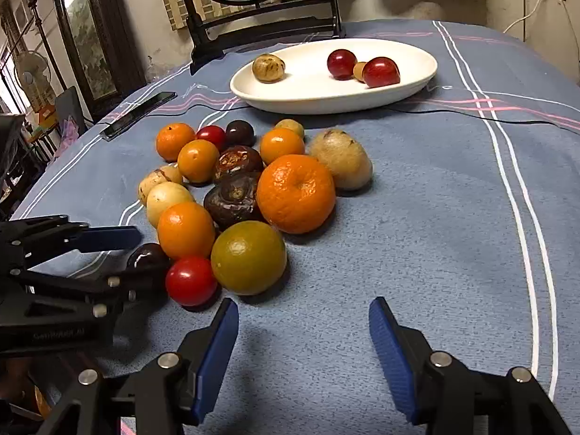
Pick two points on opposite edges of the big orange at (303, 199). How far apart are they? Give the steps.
Actual size ≈ 4.4 cm
Opposite edges: (264, 170), (327, 217)
Size in the image = √((327 - 264)² + (217 - 170)²) = 79 px
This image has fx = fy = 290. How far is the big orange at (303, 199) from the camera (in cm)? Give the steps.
Distance from the camera = focal length · actual size / size in the image = 290 · 4.4 / 79 = 16.2 cm
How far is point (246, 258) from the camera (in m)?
0.132
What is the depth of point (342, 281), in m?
0.149
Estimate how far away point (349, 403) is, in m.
0.106
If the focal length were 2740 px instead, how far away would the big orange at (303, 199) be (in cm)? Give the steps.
Distance from the camera = focal length · actual size / size in the image = 2740 · 4.4 / 79 = 152.6 cm
